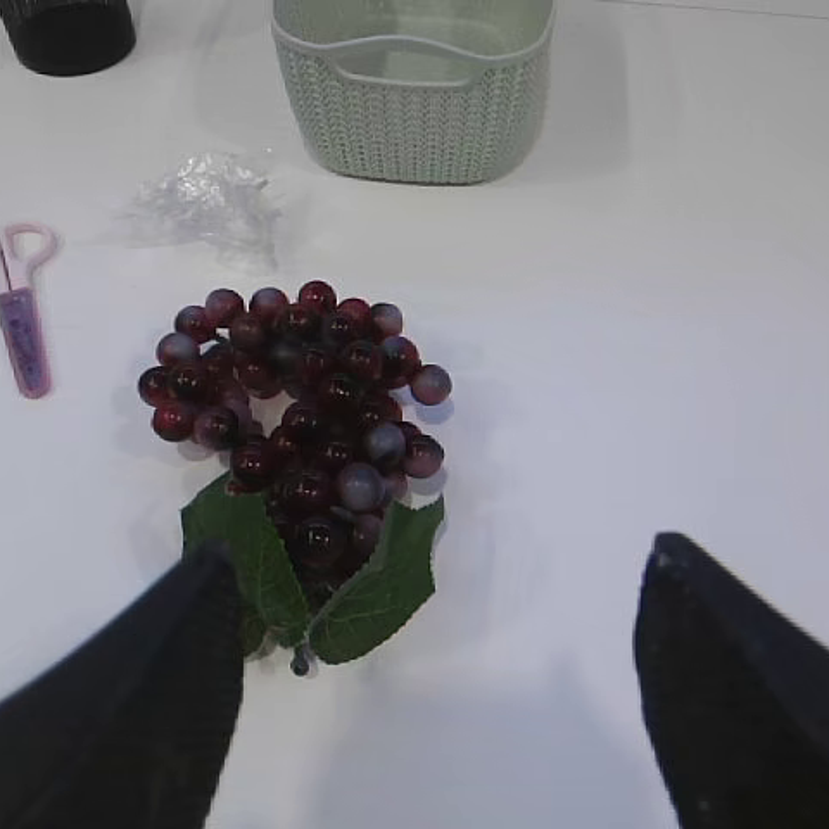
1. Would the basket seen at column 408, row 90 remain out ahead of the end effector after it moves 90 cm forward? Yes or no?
no
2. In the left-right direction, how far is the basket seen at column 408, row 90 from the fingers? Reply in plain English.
Roughly 0.7 cm left for the basket seen at column 408, row 90.
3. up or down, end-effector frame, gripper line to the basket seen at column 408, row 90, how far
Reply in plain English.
About 2.8 cm up.
